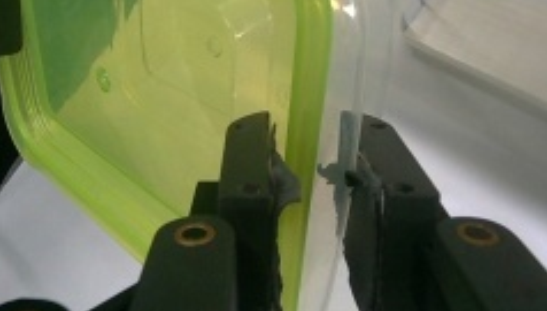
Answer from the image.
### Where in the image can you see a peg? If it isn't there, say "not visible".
not visible

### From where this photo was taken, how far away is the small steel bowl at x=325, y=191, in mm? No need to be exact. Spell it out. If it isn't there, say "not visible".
not visible

### I need to know which of the lidded container at x=168, y=81 and the spot at pixel x=339, y=199 is farther from the camera. If it isn't there, say "not visible".
The lidded container at x=168, y=81

### Let me know the depth of the spot at pixel x=318, y=201. Answer in mm. No need to be exact. Spell it out.
Ninety-five millimetres

### is there a pale bench here
Answer yes or no.
Yes

